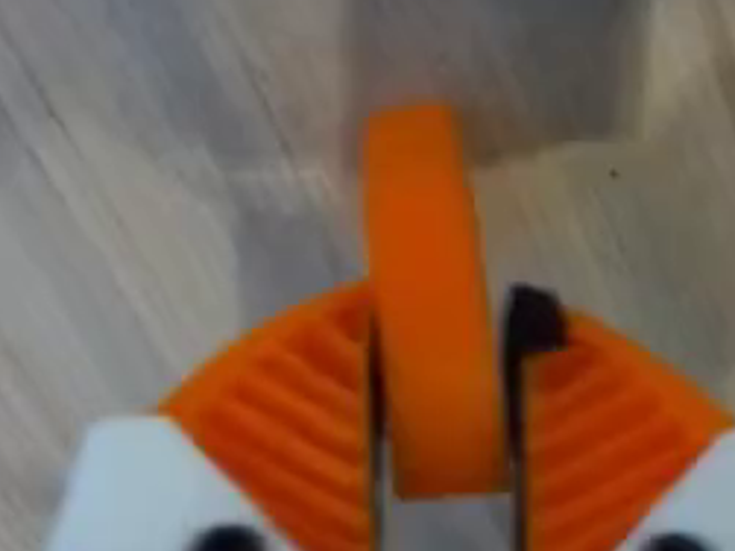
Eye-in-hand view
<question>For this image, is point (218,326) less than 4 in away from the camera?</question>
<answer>Nope</answer>
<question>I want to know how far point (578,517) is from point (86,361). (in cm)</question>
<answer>I'd say 15.5 cm.</answer>
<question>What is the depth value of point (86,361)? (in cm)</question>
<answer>26.7 cm, roughly.</answer>
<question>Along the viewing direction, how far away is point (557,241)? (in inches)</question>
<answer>Point (557,241) sits about 9.8 in away.</answer>
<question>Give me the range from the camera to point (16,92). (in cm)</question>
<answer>About 23.7 cm.</answer>
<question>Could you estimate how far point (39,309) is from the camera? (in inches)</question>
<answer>Depth: 10.3 in.</answer>
